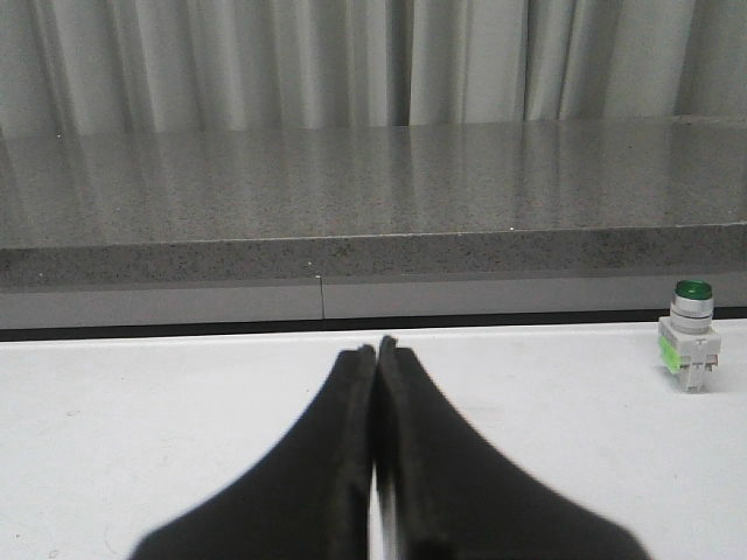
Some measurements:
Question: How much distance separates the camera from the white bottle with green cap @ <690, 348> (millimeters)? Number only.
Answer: 418

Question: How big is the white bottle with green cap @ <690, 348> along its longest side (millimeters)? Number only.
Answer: 83

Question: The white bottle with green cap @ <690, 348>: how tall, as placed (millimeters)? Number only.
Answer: 81

